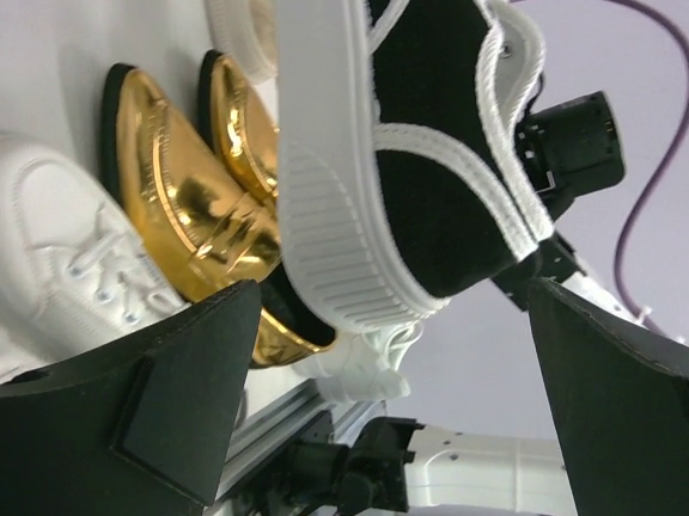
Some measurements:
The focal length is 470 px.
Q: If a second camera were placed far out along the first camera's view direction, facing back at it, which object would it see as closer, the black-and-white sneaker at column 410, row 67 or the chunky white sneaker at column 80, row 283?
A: the chunky white sneaker
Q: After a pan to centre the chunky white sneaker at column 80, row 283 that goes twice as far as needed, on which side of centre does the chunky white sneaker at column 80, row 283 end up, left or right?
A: right
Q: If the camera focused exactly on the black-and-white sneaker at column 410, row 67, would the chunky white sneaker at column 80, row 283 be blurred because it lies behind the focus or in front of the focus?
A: behind the focus
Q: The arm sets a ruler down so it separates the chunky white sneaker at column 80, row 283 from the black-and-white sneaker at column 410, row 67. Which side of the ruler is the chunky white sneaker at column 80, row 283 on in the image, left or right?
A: left
